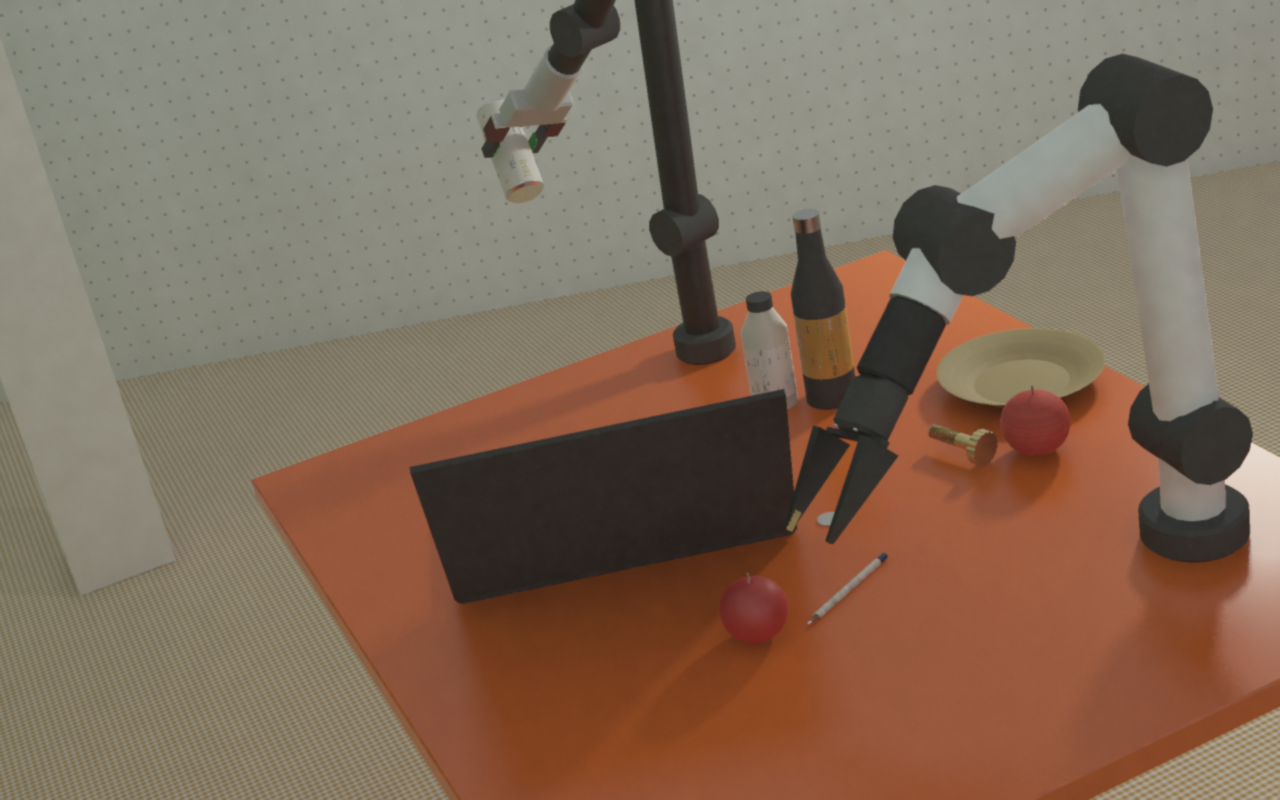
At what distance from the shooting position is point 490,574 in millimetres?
1909

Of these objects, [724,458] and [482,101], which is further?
[482,101]

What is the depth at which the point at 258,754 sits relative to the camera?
10.490 ft

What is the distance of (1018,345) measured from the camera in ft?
7.23

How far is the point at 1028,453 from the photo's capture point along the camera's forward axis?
78.11 inches

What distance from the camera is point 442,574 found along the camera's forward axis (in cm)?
199.8

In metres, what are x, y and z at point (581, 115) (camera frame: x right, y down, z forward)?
(-0.139, -0.676, 4.502)

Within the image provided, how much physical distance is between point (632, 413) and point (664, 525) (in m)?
0.37

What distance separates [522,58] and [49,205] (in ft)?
4.33

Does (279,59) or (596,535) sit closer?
(596,535)

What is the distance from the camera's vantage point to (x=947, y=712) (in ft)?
5.39

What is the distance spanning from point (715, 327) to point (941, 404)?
0.33 meters

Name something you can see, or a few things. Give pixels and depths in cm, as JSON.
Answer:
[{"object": "laptop", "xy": [610, 497], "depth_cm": 184.5}, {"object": "can", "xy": [513, 159], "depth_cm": 245.3}]

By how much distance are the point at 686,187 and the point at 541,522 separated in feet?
1.82

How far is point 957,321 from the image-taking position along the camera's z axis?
7.605 feet

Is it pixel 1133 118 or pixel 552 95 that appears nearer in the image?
pixel 1133 118

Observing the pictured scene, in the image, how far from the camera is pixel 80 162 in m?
4.47

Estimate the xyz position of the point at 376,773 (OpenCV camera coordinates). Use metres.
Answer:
(-0.430, 0.610, 3.092)
